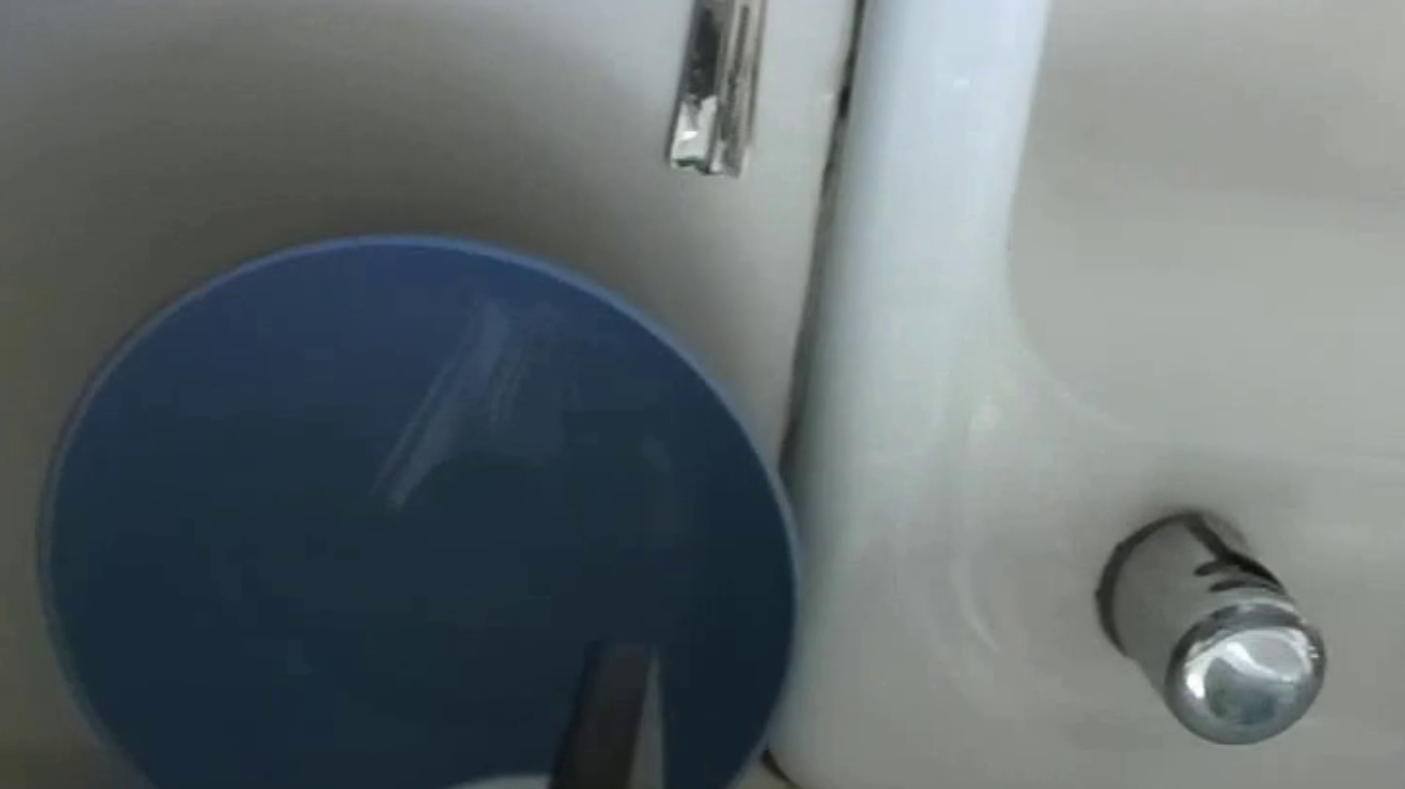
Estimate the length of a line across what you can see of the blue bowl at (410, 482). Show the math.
True size ≈ 16.5 cm
Edge pixels: (45, 594), (781, 500)
Apparent size = √((781 - 45)² + (594 - 500)²) = 742 px
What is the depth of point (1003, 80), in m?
0.344
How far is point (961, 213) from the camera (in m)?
0.357
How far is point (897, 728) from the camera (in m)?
0.415
